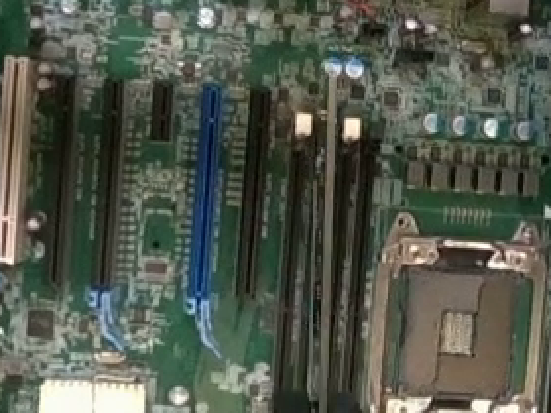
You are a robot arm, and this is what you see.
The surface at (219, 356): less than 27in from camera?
yes
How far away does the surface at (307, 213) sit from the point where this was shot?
The depth of the surface at (307, 213) is 339mm.
